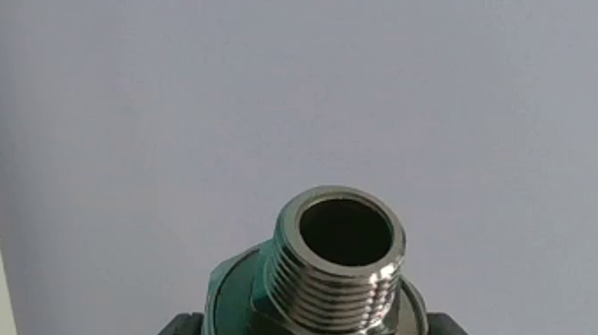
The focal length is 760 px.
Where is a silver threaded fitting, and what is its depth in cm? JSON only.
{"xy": [353, 275], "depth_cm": 11.0}
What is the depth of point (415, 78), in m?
0.838
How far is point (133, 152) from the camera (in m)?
0.824
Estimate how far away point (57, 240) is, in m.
0.815
